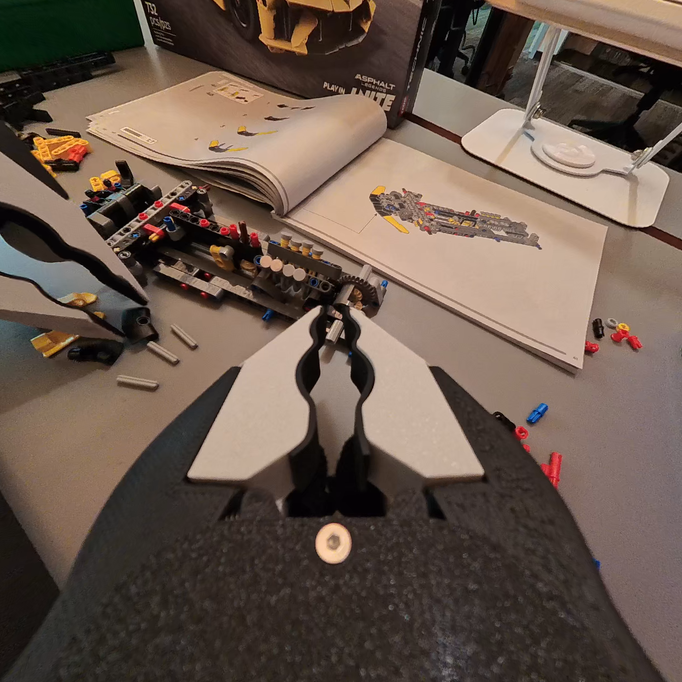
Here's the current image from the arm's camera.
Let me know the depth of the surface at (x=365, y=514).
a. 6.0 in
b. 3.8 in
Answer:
a. 6.0 in
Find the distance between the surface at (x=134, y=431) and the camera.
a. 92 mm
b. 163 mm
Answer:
b. 163 mm
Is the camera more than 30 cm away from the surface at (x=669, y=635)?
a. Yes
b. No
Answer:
b. No
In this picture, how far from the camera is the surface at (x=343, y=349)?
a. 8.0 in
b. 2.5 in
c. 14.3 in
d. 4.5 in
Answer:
a. 8.0 in
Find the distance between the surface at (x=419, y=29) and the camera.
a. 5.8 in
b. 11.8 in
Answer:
b. 11.8 in
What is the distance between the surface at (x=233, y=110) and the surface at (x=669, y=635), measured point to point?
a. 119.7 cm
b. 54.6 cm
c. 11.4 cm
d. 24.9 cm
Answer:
b. 54.6 cm
